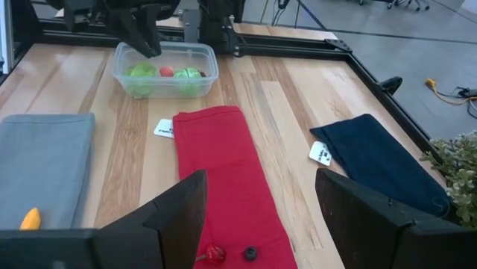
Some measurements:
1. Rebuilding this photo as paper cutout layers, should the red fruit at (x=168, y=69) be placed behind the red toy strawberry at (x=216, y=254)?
Yes
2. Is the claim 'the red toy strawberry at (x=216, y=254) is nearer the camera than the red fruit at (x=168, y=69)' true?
Yes
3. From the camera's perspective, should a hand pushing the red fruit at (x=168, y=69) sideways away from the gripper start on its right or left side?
Right
